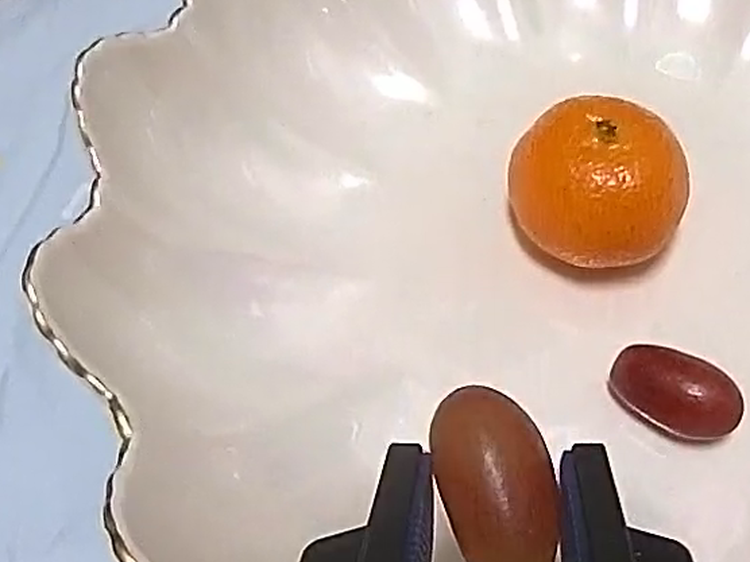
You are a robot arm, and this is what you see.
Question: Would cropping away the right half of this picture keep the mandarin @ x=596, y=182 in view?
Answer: No.

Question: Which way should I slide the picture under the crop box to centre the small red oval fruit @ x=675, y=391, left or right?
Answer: Left.

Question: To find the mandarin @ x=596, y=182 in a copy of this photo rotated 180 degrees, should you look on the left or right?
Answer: Left.

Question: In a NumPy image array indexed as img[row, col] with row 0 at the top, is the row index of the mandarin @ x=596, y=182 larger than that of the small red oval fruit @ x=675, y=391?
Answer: No.

